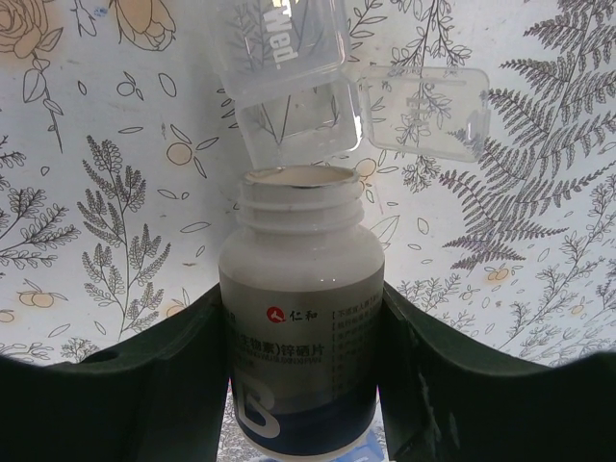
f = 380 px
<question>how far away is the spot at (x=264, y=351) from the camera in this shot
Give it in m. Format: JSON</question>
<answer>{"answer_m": 0.102}</answer>
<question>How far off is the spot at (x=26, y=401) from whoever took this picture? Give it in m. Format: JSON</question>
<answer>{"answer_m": 0.041}</answer>
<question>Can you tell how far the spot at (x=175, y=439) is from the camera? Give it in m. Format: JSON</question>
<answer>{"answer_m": 0.076}</answer>
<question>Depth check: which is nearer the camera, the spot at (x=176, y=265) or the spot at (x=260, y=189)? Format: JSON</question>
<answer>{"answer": "spot at (x=260, y=189)"}</answer>
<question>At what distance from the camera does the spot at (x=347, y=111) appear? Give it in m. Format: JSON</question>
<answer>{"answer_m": 0.147}</answer>
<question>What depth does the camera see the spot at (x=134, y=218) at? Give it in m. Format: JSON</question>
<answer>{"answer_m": 0.156}</answer>
